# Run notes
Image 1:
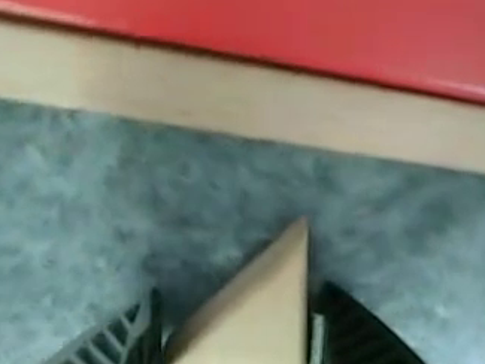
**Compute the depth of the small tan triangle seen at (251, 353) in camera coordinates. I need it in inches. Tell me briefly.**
Roughly 4.4 inches.

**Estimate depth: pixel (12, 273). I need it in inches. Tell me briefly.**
Around 4.6 inches.

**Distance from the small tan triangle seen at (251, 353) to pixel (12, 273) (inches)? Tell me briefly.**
About 1.7 inches.

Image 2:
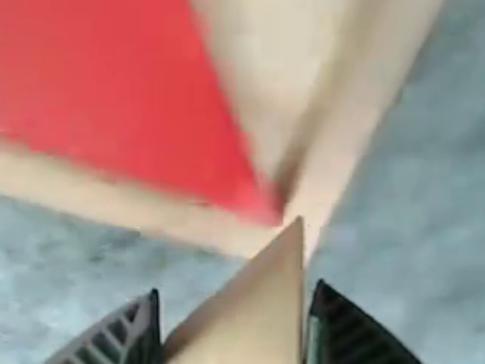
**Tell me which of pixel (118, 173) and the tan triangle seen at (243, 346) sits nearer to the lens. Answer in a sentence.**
That's the tan triangle seen at (243, 346).

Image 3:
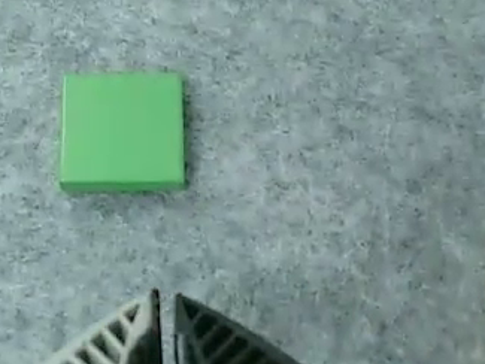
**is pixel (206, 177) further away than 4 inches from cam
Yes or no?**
yes

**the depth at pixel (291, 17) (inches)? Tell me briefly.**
About 8.7 inches from the camera.

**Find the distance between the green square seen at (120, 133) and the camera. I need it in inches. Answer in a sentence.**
The depth is 7.5 inches.

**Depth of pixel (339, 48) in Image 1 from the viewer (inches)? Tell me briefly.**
Maybe 3.7 inches.

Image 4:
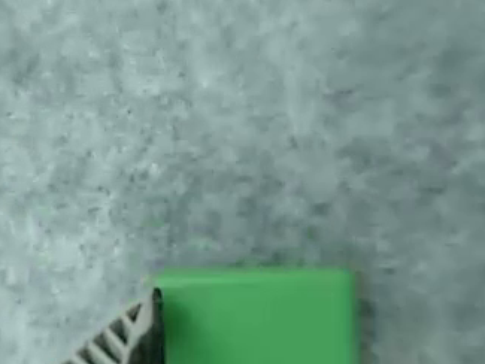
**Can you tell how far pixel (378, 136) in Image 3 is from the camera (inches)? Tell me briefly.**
8.2 inches or so.

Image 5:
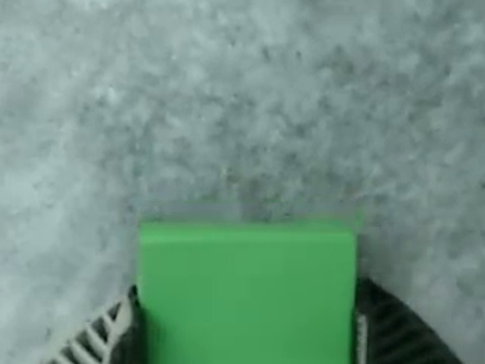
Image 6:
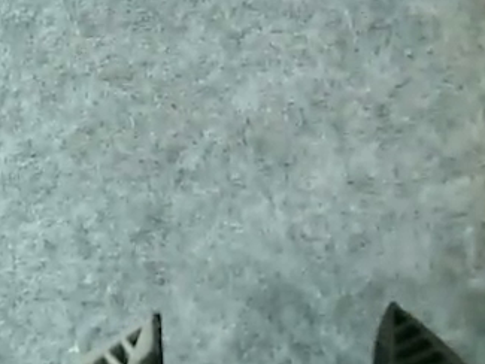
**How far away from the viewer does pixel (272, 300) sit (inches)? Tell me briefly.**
About 6.4 inches from the camera.

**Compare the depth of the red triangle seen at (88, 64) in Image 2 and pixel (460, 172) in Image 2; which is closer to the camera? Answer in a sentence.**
It's the red triangle seen at (88, 64) in Image 2.

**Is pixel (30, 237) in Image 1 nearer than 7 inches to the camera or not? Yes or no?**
yes

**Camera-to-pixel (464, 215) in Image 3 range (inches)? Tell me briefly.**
8.0 inches from the camera.

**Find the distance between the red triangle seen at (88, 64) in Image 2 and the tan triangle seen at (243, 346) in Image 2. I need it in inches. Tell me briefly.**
Roughly 2.2 inches.

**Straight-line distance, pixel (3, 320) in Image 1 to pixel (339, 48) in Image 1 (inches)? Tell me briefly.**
Approximately 3.0 inches.

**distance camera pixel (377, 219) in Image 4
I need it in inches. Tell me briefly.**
5.0 inches from the camera.

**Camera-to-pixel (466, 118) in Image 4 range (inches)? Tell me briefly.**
5.0 inches from the camera.

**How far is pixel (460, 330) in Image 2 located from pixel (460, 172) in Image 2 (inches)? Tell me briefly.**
Somewhere around 2.0 inches.

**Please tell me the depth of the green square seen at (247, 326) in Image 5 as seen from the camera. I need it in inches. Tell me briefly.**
Roughly 4.5 inches.

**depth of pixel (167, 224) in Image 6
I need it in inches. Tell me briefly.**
Around 7.0 inches.

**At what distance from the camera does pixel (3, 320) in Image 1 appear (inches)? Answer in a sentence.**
That's 4.7 inches.

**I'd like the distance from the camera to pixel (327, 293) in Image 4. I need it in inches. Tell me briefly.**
4.9 inches or so.

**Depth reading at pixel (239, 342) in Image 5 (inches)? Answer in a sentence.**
Its depth is about 4.5 inches.

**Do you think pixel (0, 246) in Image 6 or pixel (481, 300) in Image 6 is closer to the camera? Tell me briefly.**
pixel (481, 300) in Image 6

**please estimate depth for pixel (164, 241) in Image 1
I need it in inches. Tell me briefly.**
About 4.5 inches.

